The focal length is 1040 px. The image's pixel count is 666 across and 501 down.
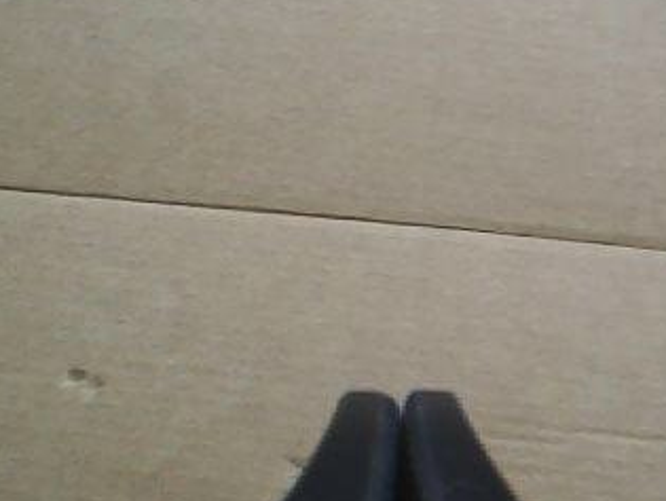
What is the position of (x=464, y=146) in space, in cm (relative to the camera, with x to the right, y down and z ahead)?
(4.4, -3.5, 34.9)

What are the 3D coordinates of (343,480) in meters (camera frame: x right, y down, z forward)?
(0.001, 0.021, 0.097)

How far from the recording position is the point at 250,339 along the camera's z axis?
0.321 metres

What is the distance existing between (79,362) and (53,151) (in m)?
0.076

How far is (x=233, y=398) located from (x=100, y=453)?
0.040 m

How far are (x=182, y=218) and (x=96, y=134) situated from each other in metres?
0.044

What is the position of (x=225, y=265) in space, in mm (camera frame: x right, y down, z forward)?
(-34, 5, 333)

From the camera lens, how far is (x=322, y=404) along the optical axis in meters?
0.311

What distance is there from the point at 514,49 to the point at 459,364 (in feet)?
0.380

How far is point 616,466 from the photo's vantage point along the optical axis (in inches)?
11.71

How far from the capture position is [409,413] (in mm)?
112

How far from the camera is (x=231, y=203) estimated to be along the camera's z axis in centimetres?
34.3

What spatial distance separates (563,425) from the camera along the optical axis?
0.995 ft

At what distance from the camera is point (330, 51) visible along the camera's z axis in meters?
0.361

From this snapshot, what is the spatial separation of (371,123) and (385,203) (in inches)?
1.18

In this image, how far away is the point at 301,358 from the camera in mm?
318

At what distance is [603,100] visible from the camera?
0.352 metres

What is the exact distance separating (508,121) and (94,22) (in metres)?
0.148
